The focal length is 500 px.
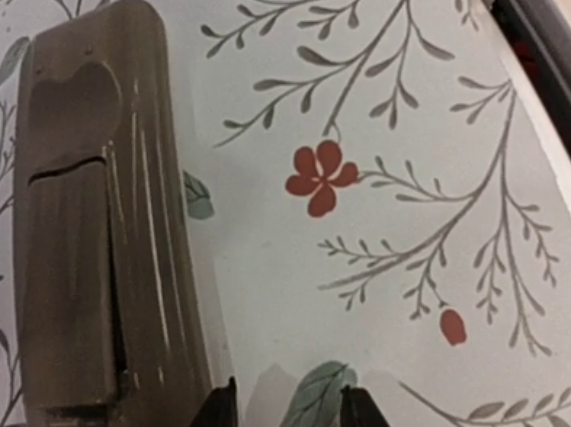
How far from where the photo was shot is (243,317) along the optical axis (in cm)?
11.8

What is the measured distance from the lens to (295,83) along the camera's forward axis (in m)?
0.132

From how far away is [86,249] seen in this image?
0.101 meters

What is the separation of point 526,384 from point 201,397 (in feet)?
0.240

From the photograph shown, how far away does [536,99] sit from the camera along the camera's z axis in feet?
0.406

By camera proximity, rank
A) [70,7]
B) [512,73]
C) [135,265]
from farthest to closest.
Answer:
1. [70,7]
2. [512,73]
3. [135,265]

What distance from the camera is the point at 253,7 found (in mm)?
142

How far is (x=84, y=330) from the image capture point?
96mm

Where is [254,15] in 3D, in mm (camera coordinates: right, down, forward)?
(-9, -60, 141)

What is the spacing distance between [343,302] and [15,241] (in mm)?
80

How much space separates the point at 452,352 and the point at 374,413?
0.101ft

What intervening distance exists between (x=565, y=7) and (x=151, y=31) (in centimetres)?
12.0

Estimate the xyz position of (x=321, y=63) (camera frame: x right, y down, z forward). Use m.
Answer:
(0.010, -0.041, 0.132)

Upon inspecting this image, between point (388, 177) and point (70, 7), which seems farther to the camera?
point (70, 7)

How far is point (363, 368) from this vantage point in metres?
0.110

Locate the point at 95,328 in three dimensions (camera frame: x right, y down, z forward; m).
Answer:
(-0.039, 0.024, 0.096)

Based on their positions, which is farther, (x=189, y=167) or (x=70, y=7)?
(x=70, y=7)

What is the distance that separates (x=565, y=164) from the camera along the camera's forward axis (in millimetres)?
116

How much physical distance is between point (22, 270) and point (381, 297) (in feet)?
0.274

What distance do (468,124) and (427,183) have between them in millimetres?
20

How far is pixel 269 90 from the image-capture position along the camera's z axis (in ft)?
0.437

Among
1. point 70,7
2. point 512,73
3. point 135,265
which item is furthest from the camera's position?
point 70,7

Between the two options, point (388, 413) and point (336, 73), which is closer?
point (388, 413)
